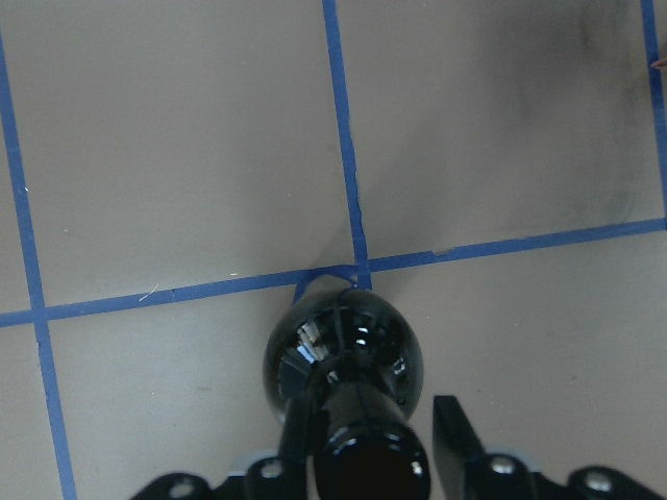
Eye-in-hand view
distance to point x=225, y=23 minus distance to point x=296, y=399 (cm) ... 20
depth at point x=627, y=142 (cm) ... 37
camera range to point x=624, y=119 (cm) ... 37
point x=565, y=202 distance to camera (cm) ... 37
